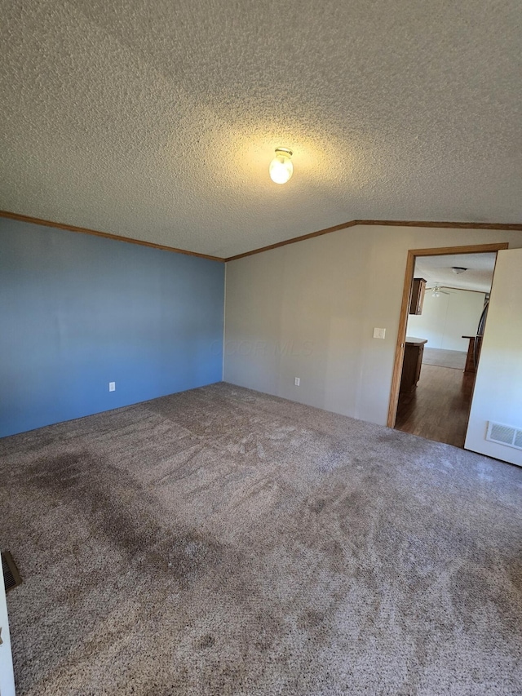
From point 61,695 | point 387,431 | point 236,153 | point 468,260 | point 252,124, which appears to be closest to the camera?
point 61,695

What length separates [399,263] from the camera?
3.23 meters

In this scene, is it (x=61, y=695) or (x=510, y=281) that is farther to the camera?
(x=510, y=281)

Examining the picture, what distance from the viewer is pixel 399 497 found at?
7.13 feet

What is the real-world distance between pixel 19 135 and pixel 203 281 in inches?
117

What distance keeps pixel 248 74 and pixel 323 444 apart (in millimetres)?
2914

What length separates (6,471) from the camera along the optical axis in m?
2.30

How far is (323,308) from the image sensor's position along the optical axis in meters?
3.86

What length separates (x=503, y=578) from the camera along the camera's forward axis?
1537mm

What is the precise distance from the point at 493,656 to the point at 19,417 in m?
3.90

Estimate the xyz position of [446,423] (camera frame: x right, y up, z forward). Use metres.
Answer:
(2.37, -0.97, 3.60)

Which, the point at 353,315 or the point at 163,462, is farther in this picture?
the point at 353,315

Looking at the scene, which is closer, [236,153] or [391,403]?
[236,153]

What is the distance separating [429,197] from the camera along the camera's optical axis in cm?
238

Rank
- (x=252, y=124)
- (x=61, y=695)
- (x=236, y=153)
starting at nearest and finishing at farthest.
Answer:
1. (x=61, y=695)
2. (x=252, y=124)
3. (x=236, y=153)

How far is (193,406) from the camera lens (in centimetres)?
390

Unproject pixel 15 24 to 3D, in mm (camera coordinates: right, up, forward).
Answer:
(-923, 1216, 1058)

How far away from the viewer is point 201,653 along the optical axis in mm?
1153

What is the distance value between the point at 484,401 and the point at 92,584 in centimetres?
341

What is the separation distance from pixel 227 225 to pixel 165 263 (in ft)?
3.84

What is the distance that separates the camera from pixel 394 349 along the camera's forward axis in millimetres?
3348

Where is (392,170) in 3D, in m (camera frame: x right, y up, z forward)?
(0.95, 1.28, 2.04)

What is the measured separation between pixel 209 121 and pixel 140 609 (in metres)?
2.58
